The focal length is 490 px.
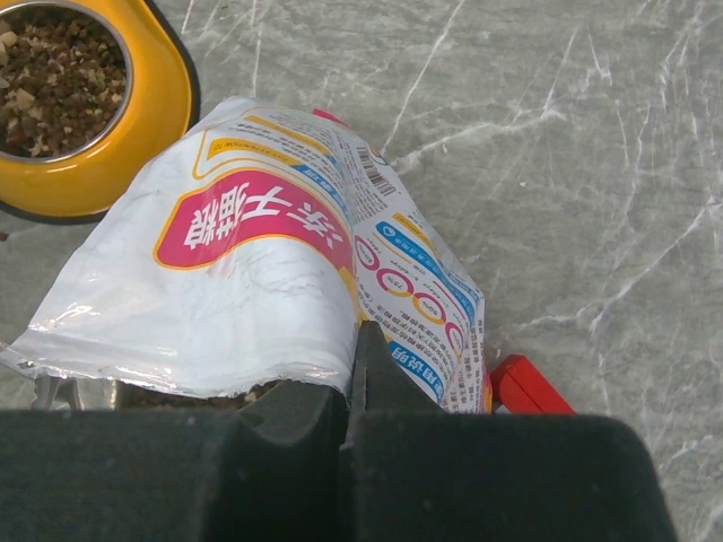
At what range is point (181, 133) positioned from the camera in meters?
0.43

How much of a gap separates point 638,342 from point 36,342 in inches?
17.32

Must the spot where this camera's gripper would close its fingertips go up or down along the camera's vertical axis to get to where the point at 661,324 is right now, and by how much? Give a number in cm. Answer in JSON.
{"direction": "down", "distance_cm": 3.0}

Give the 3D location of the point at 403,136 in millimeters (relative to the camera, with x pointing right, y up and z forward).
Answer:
(39, 122, 443)

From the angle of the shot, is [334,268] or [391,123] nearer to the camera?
[334,268]

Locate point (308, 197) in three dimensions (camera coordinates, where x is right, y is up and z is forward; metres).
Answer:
(-0.018, 0.025, 0.167)

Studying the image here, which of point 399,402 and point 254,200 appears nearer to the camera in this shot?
point 399,402

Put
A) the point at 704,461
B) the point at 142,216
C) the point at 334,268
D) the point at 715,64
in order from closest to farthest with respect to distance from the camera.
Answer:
the point at 334,268 < the point at 142,216 < the point at 704,461 < the point at 715,64

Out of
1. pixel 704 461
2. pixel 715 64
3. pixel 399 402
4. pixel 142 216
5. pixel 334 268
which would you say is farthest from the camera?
pixel 715 64

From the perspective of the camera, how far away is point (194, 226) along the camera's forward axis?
0.17 meters

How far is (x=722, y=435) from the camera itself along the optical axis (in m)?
0.41

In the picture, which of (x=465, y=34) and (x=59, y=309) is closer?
(x=59, y=309)

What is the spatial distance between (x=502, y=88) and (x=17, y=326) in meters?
0.47

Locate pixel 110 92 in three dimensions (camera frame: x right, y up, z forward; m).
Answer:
(-0.215, 0.154, 0.424)

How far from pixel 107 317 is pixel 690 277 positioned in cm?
47.0

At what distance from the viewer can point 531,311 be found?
0.42 meters

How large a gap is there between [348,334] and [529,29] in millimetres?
448

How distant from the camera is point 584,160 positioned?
0.45 meters

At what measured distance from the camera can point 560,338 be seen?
42.1 cm

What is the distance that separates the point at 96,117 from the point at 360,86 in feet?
0.75

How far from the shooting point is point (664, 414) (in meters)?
0.41

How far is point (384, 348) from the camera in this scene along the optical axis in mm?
115

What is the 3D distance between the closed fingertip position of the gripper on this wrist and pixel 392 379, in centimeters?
5.6

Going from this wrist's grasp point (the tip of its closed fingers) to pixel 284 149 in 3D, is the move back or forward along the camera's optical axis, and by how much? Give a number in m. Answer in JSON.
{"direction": "forward", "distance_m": 0.039}

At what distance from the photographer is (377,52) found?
45.4 cm

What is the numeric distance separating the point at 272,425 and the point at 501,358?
373 mm

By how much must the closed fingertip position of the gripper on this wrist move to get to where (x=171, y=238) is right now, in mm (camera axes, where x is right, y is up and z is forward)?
(-64, 29, 19)
